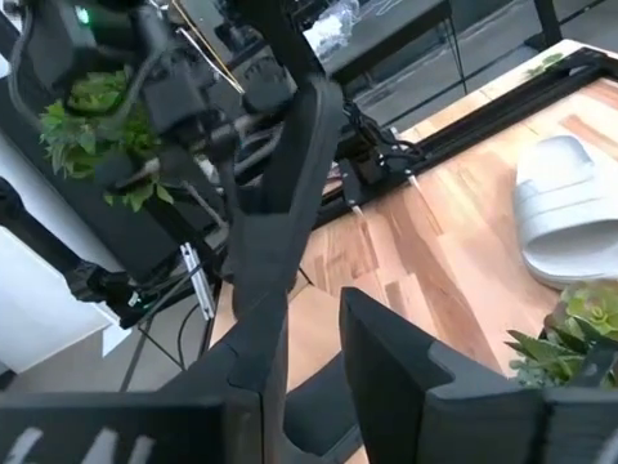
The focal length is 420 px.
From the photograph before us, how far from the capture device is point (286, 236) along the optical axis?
1.202 feet

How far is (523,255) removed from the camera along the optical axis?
0.472 metres

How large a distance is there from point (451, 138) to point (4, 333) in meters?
4.064

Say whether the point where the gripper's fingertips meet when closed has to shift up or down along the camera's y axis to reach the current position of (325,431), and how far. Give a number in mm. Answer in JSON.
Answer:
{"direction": "down", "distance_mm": 159}

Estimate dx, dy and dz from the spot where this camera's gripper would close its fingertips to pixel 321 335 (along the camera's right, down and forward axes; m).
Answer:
(0.012, 0.107, 0.398)

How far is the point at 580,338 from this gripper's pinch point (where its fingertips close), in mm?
278

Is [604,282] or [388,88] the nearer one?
[604,282]

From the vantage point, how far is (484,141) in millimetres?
715

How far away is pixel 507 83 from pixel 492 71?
2.352 metres

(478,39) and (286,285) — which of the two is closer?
(286,285)

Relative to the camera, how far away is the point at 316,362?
0.479 metres

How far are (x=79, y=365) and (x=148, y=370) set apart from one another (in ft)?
3.428

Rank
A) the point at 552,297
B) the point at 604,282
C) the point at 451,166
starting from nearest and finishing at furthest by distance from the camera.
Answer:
the point at 604,282
the point at 552,297
the point at 451,166

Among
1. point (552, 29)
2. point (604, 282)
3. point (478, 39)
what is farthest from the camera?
point (478, 39)

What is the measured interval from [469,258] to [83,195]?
3.079m

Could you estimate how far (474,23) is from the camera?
11.986 ft

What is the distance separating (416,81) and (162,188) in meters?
3.289

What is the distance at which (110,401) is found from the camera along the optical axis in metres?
0.033

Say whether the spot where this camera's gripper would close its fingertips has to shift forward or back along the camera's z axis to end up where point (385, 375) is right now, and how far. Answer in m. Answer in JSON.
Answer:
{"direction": "back", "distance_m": 0.035}

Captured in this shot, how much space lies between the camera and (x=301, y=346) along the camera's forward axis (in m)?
0.512

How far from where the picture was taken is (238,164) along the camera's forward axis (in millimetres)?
371

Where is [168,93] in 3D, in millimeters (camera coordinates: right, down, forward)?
(-117, -114, 336)

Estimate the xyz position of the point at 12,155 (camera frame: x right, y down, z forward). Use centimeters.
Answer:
(-215.7, -55.8, 285.3)

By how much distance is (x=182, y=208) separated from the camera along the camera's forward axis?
755 millimetres

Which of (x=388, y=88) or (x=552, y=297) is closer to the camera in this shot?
(x=552, y=297)

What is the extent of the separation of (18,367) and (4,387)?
0.318 m

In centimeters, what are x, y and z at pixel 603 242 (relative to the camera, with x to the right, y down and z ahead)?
(28.9, 1.1, 43.1)
